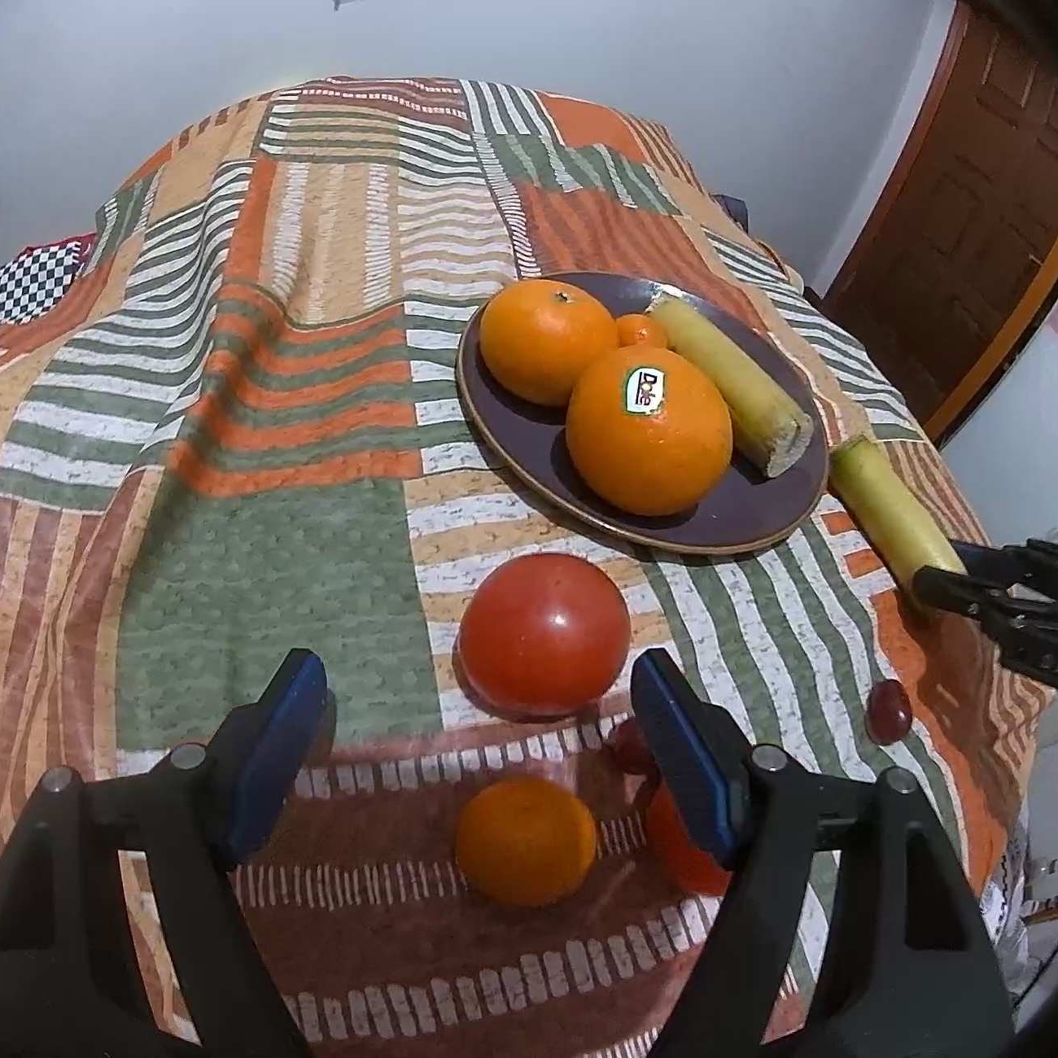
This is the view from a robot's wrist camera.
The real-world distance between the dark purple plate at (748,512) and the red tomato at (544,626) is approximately 12.7 cm.
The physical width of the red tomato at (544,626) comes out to 4.7 cm.
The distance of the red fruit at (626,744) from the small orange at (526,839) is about 4.9 cm.
